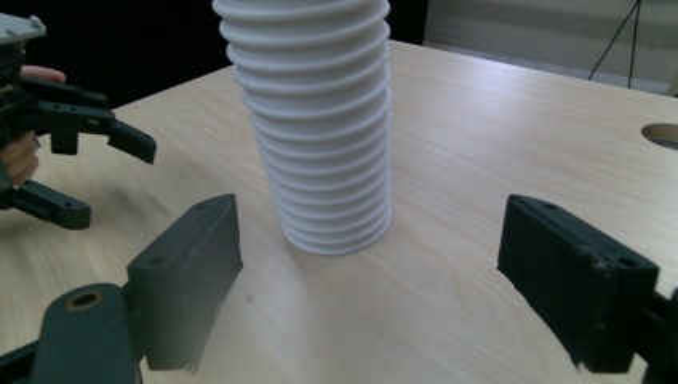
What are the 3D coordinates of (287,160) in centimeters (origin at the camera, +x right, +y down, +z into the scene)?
(-3.0, -1.8, 20.4)

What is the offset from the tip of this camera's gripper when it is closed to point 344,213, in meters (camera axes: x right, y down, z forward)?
(-0.005, 0.008, 0.111)

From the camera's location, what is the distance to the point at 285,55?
0.158m

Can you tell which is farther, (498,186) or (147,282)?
(498,186)

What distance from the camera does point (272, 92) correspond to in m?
0.171

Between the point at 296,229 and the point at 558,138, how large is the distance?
10.42 inches

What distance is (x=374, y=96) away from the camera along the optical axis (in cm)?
18.6

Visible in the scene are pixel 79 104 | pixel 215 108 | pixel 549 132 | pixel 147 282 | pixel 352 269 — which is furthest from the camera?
pixel 215 108

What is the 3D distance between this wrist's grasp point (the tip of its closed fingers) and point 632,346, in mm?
70

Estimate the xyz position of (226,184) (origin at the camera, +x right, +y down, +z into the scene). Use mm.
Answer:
(-104, -6, 323)

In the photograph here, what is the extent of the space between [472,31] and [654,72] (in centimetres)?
70.5

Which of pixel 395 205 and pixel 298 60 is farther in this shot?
pixel 395 205

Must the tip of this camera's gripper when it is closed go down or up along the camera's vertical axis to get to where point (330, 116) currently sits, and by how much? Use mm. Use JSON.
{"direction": "up", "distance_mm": 45}

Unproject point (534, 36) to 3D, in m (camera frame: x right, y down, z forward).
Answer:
(0.820, -0.649, 1.439)

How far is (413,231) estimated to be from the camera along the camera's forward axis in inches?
10.08

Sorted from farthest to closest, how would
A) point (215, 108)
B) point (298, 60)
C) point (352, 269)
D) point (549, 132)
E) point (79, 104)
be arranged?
point (215, 108)
point (549, 132)
point (79, 104)
point (352, 269)
point (298, 60)

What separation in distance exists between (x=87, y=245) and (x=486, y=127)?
1.248 feet

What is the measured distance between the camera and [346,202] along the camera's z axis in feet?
0.712

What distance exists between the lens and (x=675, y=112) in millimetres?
343

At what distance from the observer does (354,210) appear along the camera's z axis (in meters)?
0.224

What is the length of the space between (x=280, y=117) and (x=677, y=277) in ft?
0.825

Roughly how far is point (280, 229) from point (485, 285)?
14.9 cm

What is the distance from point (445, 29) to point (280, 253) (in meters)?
1.756

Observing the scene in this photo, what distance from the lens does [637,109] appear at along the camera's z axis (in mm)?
353

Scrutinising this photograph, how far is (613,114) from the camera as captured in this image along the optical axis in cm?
35.0

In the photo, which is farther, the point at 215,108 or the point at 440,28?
the point at 440,28

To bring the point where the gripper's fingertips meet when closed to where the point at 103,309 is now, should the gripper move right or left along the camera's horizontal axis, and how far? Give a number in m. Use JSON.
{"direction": "left", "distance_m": 0.048}
